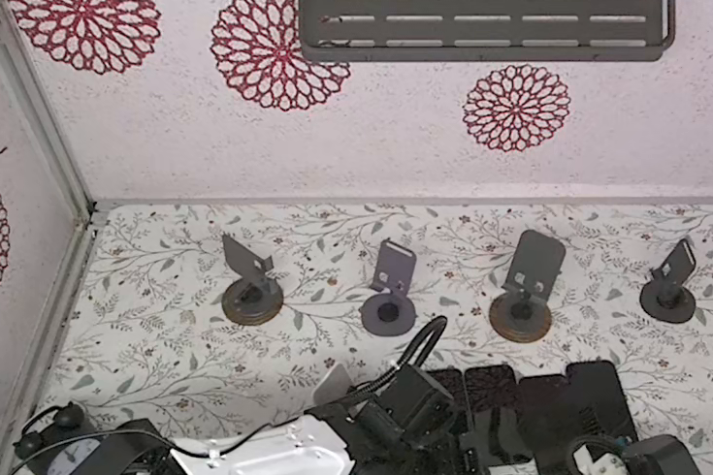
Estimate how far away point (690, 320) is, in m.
1.088
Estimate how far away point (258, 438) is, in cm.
57.5
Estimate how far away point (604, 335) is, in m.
1.073
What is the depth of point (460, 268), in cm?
115.1
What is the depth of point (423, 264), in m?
1.162
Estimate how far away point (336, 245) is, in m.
1.185
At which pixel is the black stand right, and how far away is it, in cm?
(665, 298), 107.2 cm
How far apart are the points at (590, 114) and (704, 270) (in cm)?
30.9
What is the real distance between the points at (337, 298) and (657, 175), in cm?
60.1
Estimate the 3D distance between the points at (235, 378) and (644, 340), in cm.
59.8
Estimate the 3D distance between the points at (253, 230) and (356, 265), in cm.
18.8
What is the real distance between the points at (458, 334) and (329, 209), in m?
0.330
